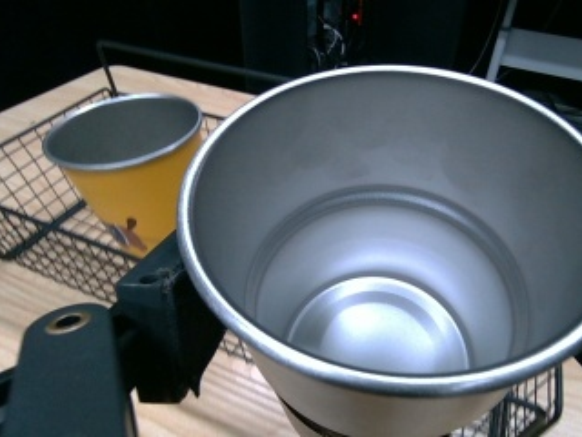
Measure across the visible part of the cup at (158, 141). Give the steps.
Real size ~ 8.3 cm
Edges: (86, 201), (199, 109)
Size in pixels = sqrt((199 - 86)**2 + (201 - 109)**2) = 146 px
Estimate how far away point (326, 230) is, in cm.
11.4
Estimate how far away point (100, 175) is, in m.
0.20
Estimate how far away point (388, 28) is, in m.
1.74
